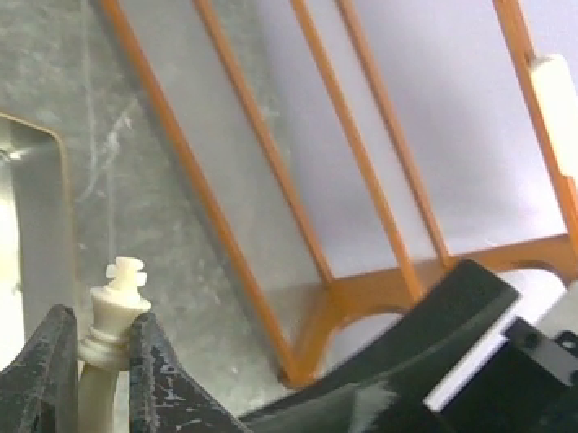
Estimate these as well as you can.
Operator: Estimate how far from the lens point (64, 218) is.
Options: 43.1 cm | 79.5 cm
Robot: 43.1 cm
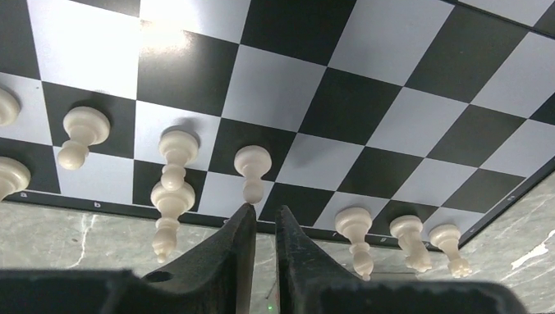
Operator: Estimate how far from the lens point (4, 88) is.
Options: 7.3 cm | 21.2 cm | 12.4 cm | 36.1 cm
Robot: 12.4 cm
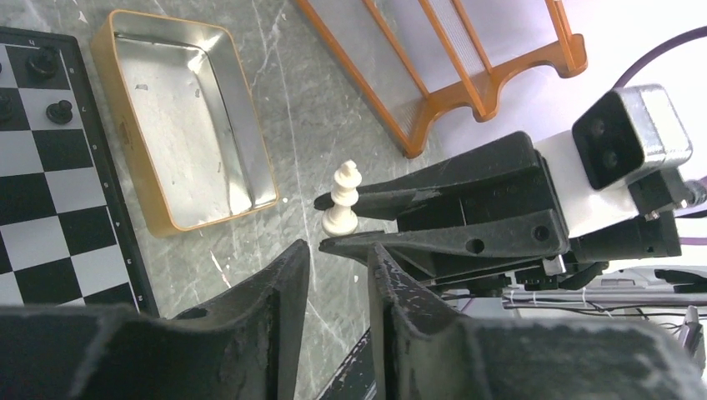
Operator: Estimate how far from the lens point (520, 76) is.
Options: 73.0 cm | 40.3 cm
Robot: 73.0 cm
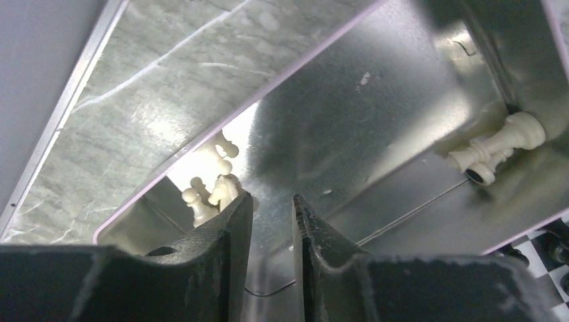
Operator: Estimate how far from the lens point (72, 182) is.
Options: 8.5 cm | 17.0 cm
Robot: 17.0 cm
